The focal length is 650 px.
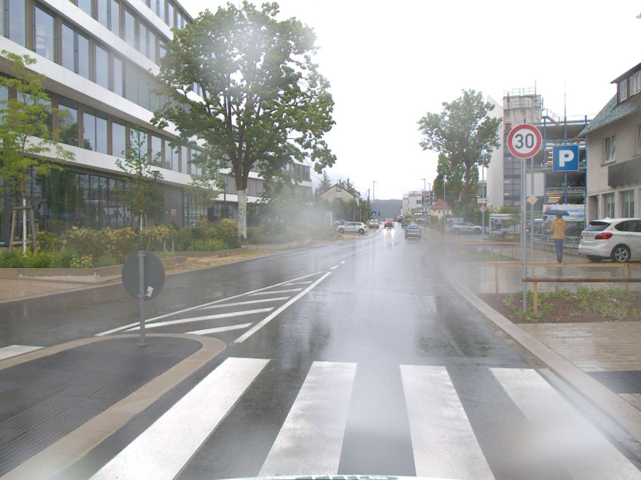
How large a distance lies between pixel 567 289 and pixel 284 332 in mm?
7852

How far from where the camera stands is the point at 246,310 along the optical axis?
1098 centimetres

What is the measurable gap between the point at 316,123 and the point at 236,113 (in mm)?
4377

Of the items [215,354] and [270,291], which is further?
[270,291]

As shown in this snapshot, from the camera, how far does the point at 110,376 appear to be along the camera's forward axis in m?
6.10

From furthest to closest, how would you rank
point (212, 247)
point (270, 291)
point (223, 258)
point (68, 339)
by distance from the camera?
1. point (212, 247)
2. point (223, 258)
3. point (270, 291)
4. point (68, 339)

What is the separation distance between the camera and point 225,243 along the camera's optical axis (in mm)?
29729

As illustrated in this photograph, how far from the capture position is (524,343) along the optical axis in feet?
28.5

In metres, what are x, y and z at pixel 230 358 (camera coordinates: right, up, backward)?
(-1.00, -1.25, -7.16)

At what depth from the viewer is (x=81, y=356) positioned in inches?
272

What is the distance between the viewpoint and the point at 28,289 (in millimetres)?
13679

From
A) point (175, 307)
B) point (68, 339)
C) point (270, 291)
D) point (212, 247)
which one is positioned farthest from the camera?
point (212, 247)

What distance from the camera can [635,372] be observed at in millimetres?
6794

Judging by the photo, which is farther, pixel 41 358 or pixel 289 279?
pixel 289 279

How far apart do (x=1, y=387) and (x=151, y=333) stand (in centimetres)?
291

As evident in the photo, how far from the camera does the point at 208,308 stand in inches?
437

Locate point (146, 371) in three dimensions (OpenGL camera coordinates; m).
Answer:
(-1.73, -1.25, -6.41)

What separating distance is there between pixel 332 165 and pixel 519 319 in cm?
3066

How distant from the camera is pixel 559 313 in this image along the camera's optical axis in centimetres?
1058

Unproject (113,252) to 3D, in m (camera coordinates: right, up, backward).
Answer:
(-6.51, -0.38, -20.23)

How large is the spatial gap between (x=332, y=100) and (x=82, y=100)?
2014 cm

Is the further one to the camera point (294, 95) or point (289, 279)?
point (294, 95)

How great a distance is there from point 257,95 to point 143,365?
107ft
